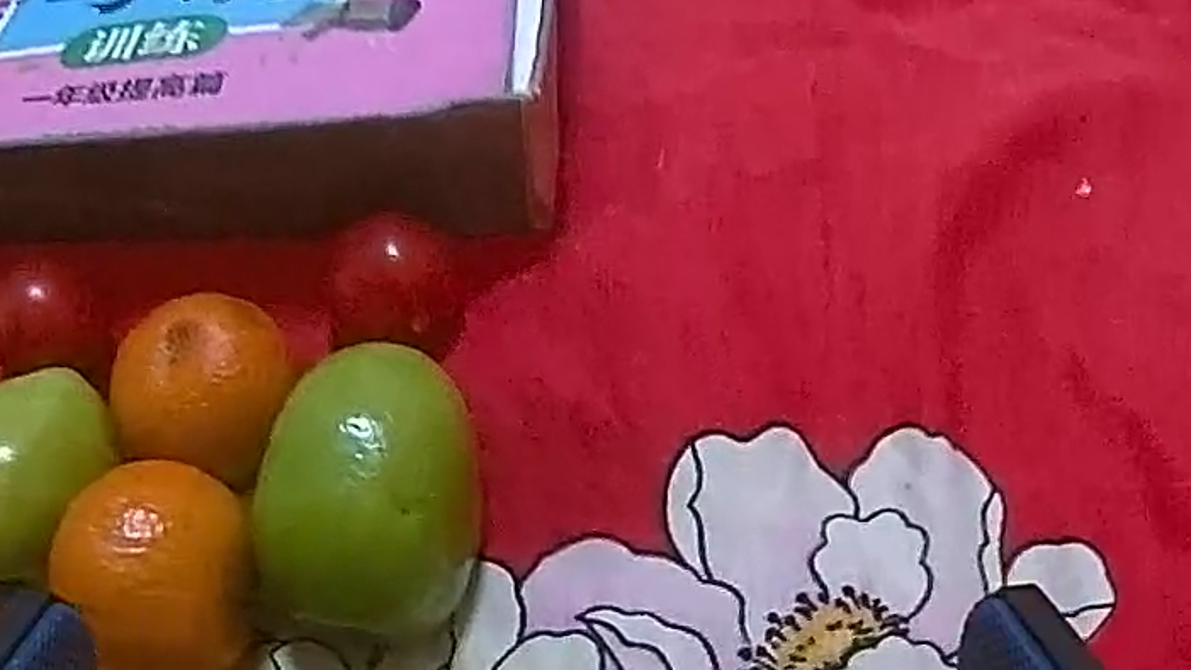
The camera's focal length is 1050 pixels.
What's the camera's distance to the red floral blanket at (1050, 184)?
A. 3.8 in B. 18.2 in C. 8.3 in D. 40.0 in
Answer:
C. 8.3 in
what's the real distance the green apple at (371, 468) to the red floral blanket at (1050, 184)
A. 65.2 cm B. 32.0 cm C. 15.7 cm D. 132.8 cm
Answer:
C. 15.7 cm
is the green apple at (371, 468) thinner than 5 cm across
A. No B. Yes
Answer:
B. Yes
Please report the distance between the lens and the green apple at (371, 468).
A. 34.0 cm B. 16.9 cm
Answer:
B. 16.9 cm
